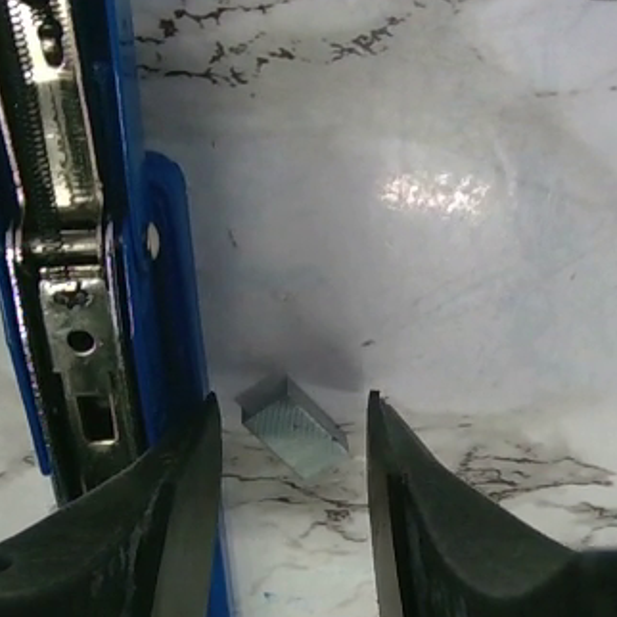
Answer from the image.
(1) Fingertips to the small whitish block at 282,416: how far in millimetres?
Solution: 9 millimeters
